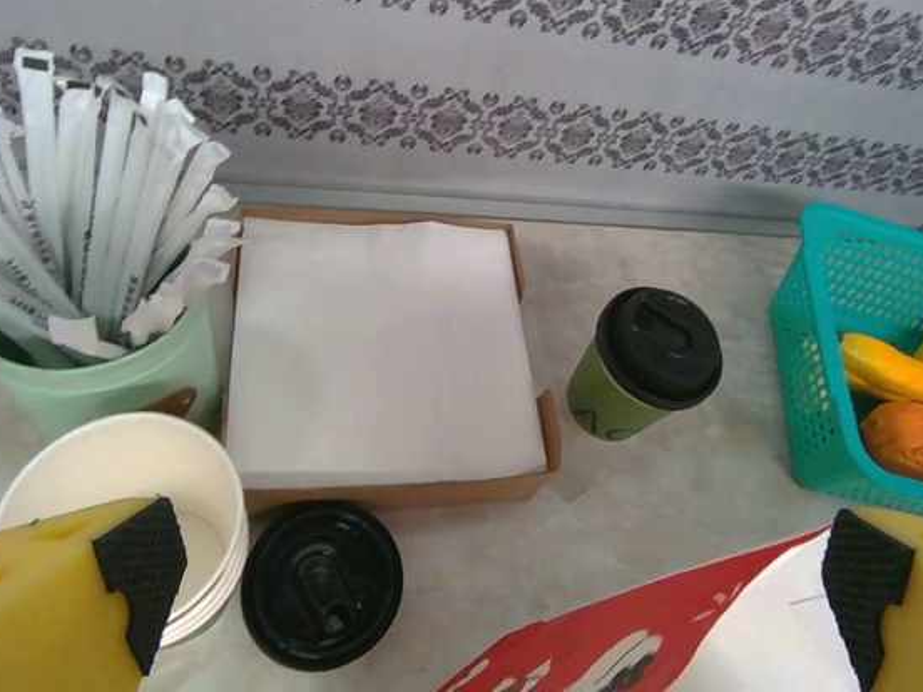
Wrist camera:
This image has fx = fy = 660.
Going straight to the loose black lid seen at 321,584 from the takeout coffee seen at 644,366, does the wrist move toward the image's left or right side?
Left
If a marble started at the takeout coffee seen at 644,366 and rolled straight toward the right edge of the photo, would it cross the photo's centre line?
No
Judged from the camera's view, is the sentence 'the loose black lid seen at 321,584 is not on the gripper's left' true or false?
False
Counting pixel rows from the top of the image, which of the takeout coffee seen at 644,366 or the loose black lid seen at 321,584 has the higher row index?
The loose black lid
